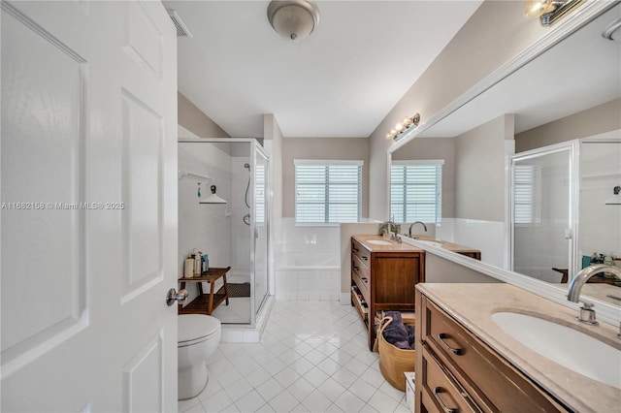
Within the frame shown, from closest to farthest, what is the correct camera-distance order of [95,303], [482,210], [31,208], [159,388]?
[31,208]
[95,303]
[159,388]
[482,210]

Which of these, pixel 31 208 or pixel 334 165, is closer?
pixel 31 208

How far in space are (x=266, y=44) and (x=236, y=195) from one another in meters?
1.61

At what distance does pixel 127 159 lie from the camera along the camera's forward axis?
704 mm

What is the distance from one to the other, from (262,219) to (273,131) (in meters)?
1.21

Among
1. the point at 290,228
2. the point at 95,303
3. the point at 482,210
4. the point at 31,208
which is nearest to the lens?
the point at 31,208

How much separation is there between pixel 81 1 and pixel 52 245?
57 cm

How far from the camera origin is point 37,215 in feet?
1.47

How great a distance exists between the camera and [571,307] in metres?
0.91

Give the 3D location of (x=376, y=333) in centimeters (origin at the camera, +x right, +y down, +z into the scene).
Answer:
(59, 113, 208)

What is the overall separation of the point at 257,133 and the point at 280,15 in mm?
2603

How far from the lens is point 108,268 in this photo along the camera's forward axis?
2.01 ft

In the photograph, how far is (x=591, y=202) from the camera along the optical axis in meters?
0.85

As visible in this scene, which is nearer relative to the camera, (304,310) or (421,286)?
(421,286)

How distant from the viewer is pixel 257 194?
8.67 ft

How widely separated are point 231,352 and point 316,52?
8.51 ft

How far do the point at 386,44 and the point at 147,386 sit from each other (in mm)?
2277

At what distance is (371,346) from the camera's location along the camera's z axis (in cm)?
206

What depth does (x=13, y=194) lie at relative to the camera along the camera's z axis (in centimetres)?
41

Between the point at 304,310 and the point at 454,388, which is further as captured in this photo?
the point at 304,310

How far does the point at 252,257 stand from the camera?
2.40m

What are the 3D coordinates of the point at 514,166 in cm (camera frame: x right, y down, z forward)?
(102, -20, 117)

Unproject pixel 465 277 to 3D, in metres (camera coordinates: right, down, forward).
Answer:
(1.02, 0.47, 1.55)
